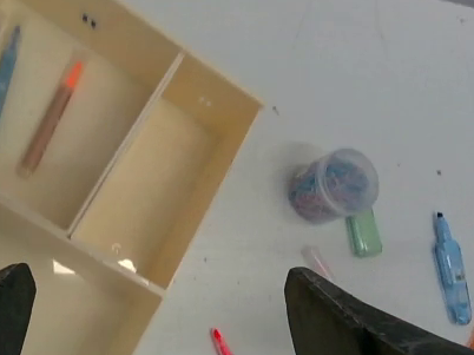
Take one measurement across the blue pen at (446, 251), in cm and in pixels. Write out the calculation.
Actual size ≈ 11.5 cm
Opposite edges: (439, 212), (461, 323)
Size in the image = √((461 - 439)² + (323 - 212)²) = 113 px
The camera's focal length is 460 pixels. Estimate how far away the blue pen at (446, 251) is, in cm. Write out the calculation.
Distance = focal length × actual size / size in the image = 460 × 11.5 / 113 = 46.8 cm
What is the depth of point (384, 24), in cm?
51.3
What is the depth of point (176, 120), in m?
0.407
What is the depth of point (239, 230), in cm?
41.3
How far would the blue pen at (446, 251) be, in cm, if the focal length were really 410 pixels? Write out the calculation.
Distance = focal length × actual size / size in the image = 410 × 11.5 / 113 = 41.7 cm
